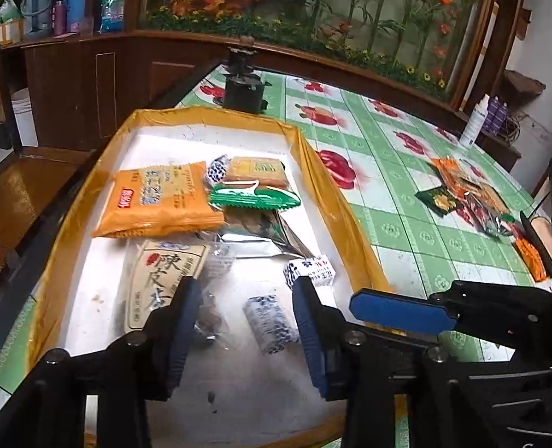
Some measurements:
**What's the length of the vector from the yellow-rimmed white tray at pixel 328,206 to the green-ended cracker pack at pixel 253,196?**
The Euclidean distance from the yellow-rimmed white tray at pixel 328,206 to the green-ended cracker pack at pixel 253,196 measures 7.4 centimetres.

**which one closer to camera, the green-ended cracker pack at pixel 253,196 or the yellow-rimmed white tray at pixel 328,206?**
Of the green-ended cracker pack at pixel 253,196 and the yellow-rimmed white tray at pixel 328,206, the camera is closer to the green-ended cracker pack.

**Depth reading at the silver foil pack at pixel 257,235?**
In this image, the depth of the silver foil pack at pixel 257,235 is roughly 19.7 centimetres.

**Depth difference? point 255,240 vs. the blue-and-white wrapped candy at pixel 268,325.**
The range offset of point 255,240 beyond the blue-and-white wrapped candy at pixel 268,325 is 3.7 centimetres.

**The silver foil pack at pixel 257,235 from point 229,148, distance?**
A straight line from the silver foil pack at pixel 257,235 to point 229,148 would be 14.6 centimetres long.

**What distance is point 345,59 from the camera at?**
The estimated depth of point 345,59 from the camera is 120.5 centimetres.

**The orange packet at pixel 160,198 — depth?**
Seen from the camera, the orange packet at pixel 160,198 lies at a depth of 17.1 centimetres.

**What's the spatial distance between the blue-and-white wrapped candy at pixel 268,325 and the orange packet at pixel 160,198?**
Measured point to point, the blue-and-white wrapped candy at pixel 268,325 and the orange packet at pixel 160,198 are 10.4 centimetres apart.

